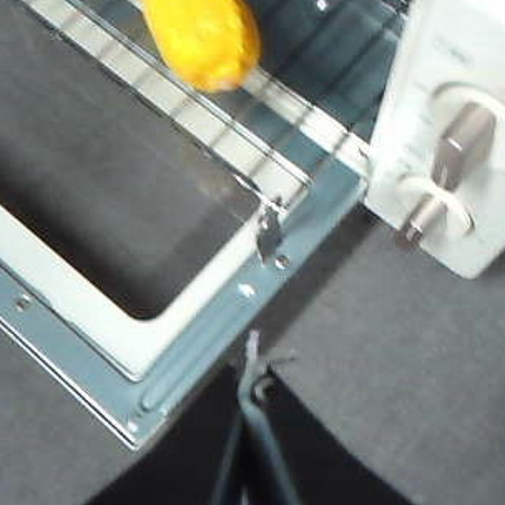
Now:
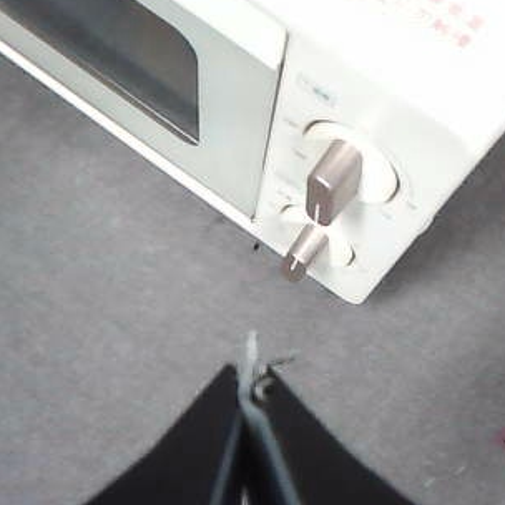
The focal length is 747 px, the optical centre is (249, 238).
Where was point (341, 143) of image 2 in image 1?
[475, 105]
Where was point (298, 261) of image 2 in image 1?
[415, 229]
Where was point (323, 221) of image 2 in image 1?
[447, 185]
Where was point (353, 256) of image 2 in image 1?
[471, 227]
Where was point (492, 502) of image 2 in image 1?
out of view
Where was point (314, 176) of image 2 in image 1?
[446, 138]
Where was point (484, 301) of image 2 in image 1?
out of view
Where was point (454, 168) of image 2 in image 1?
out of view
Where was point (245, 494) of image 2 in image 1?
on the gripper
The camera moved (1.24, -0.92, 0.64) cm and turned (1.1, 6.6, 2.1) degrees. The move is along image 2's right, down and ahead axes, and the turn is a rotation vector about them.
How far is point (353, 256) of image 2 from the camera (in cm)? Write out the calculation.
Same point in image 1: (471, 227)
Lens distortion: small
Without the rotation = (471, 227) rotated by (-1.1, -6.6, -2.1) degrees = (380, 235)
Disparity in x = 380 - 353 = 27 px
Pixels from centre = 380 - 249 = 131 px
Depth = (focal length * move right - pixels from centre * move ahead) / disparity = (747 * 1.24 - 131 * 0.64) / 27 = (926.28 - 83.84) / 27 = 842.44 / 27 = 31.2 cm
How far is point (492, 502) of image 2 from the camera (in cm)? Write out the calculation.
Same point in image 1: out of view, so can't triangulate
Depth by eye ≈ 36.3 cm
